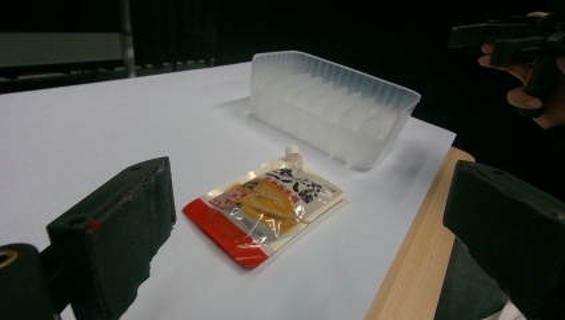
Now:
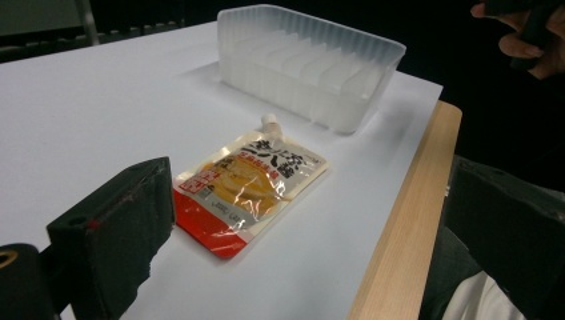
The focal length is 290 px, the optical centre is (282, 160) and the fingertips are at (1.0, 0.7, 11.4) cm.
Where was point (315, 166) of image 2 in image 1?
[332, 195]
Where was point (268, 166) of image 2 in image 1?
[290, 190]
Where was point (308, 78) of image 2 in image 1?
[329, 117]
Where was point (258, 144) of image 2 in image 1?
[281, 171]
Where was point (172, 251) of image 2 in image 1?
[200, 257]
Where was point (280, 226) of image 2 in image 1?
[299, 244]
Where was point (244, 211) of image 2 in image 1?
[267, 228]
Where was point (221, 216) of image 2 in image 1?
[247, 230]
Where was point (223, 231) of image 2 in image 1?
[247, 243]
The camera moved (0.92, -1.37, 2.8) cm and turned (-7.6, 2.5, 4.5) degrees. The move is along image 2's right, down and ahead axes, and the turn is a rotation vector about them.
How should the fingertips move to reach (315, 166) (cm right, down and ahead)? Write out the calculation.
Match in image 1: (332, 195)
Lens distortion: small
With the camera's turn undone = (332, 195) rotated by (7.6, -2.5, -4.5) degrees = (320, 153)
Shift in y = 153 − 166 = -13 px
Pixels from centre = 153 − 160 = -7 px
Depth = (focal length × move down − pixels from centre × move ahead) / shift = (290 × (-1.37) − (-7) × 2.8) / (-13) = (-397.3 − (-19.6)) / (-13) = -377.7 / (-13) = 29.1 cm
Right of the camera = (x − centre x) × depth / focal length = (315 − 282) × 29.1 / 290 = 3.3 cm
Down from the camera = (y − centre y) × depth / focal length = (166 − 160) × 29.1 / 290 = 0.6 cm
From the fingertips = (right, down, depth) − fingertips = (3.3, 0.6, 29.1) − (1.0, 0.7, 11.4) = (2.3, -0.1, 17.7) cm
Between the fingers? no
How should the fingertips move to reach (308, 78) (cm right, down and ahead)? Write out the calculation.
Match in image 1: (329, 117)
Lens distortion: small
With the camera's turn undone = (329, 117) rotated by (7.6, -2.5, -4.5) degrees = (312, 74)
Shift in x = 312 − 308 = 4 px, too small to triangulate
Depth ≈ 34.0 cm
Right of the camera = (x − centre x) × depth / focal length = (308 − 282) × 34.0 / 290 = 3.0 cm
Down from the camera = (y − centre y) × depth / focal length = (78 − 160) × 34.0 / 290 = -9.6 cm
From the fingertips = (right, down, depth) − fingertips = (3.0, -9.6, 34.0) − (1.0, 0.7, 11.4) = (2.0, -10.3, 22.6) cm
Between the fingers? no
